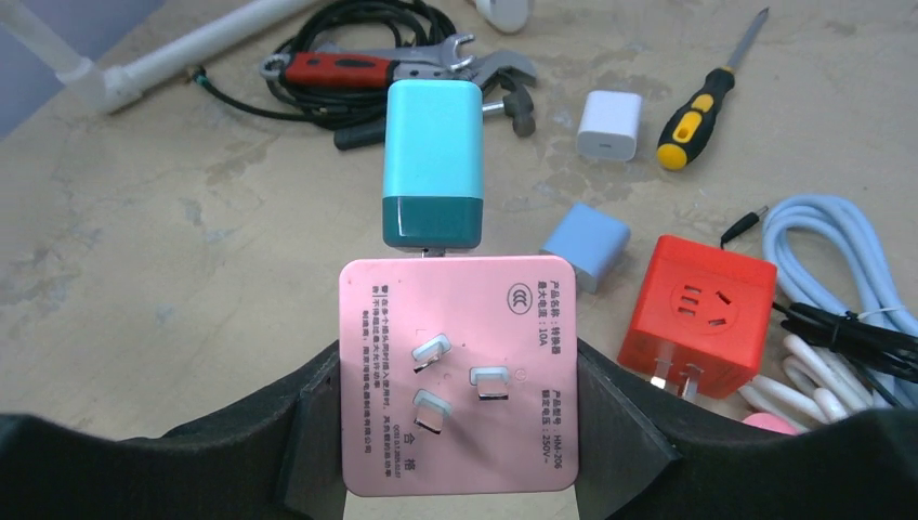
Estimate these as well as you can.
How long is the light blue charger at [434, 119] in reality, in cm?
~4.4 cm
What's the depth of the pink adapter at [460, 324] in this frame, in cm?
~11.5 cm
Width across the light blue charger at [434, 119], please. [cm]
~2.6 cm
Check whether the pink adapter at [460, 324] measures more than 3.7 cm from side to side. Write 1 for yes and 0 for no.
1
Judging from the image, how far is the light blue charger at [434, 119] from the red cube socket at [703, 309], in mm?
~170 mm
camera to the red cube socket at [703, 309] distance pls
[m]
~0.225 m
